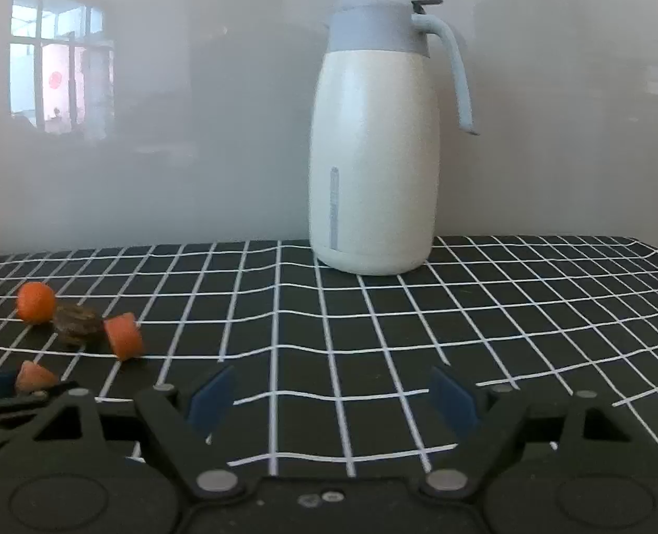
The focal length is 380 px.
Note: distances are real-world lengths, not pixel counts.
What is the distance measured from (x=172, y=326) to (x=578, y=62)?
59.7 centimetres

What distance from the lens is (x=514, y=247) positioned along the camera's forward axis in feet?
1.483

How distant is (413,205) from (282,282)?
0.139m

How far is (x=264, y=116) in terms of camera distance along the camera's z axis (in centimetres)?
42.6

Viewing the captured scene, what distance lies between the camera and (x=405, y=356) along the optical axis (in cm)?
26.0

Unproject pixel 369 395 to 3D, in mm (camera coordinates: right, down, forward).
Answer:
(24, 77, 225)

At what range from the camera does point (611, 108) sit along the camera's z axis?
43.8 cm

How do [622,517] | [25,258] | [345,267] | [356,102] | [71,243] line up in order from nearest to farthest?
[622,517], [356,102], [345,267], [25,258], [71,243]

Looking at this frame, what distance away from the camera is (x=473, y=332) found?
0.935 feet

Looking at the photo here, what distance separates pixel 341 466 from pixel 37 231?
52.9cm

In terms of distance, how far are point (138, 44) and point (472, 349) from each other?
48.4 cm

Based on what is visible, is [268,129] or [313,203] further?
[268,129]

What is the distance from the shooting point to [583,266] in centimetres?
40.3

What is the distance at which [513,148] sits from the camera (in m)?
0.457

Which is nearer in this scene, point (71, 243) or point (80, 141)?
point (80, 141)

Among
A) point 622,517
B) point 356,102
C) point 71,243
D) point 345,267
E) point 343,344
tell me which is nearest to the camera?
point 622,517

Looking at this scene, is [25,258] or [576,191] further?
[576,191]

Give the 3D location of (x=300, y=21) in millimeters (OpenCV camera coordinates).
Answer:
(-34, -285, 385)

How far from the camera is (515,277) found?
1.226 ft

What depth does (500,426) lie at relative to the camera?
0.071 m

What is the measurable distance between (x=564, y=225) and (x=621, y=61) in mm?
289

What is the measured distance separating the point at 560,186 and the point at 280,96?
0.398 meters

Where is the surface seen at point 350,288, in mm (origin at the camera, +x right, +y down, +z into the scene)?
(20, 19, 350)
